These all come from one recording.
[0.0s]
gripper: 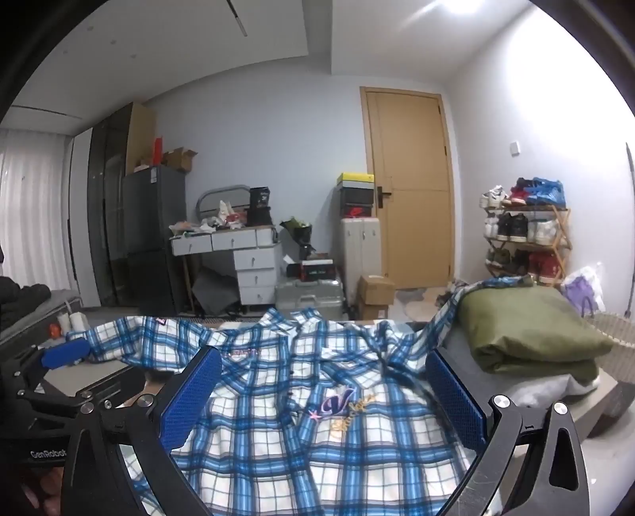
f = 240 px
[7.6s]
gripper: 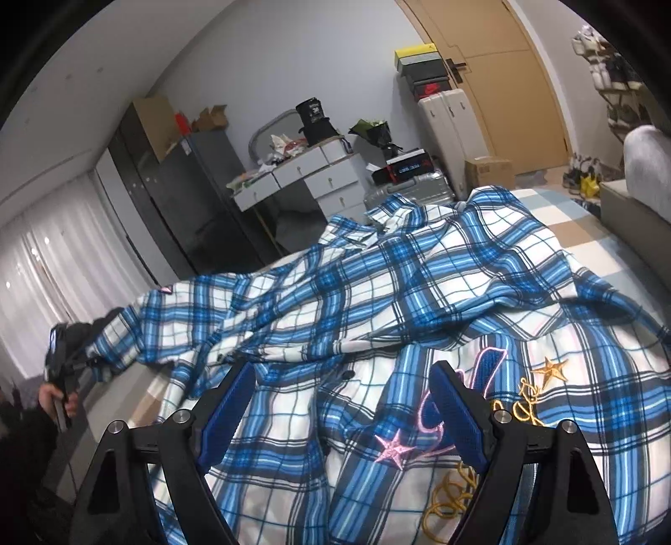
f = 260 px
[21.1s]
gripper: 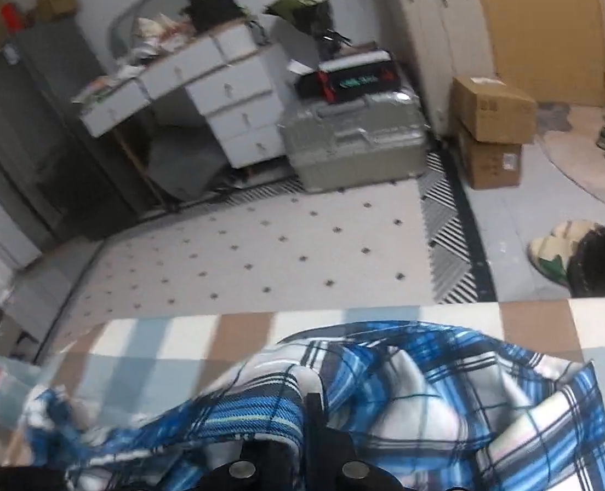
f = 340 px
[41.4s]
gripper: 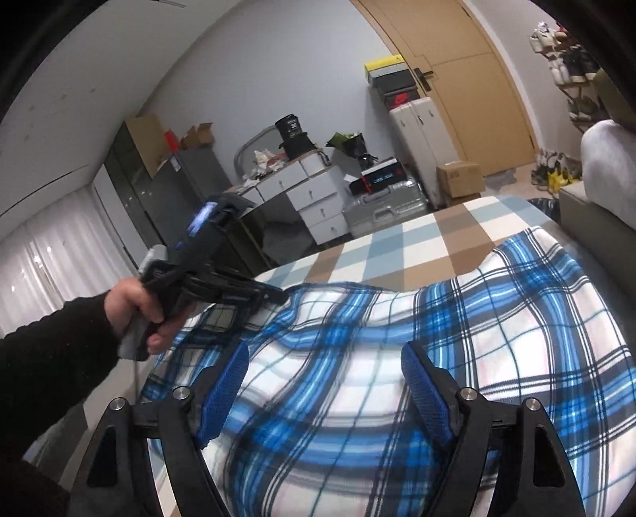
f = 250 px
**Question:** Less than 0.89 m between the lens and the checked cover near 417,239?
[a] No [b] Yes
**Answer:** b

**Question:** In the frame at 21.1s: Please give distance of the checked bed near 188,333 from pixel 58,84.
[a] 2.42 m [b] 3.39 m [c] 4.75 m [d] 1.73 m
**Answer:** d

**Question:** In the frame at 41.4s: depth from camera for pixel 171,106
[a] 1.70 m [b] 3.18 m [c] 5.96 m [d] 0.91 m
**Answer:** a

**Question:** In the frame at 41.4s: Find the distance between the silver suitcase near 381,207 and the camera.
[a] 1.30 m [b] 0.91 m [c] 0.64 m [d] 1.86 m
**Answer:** a

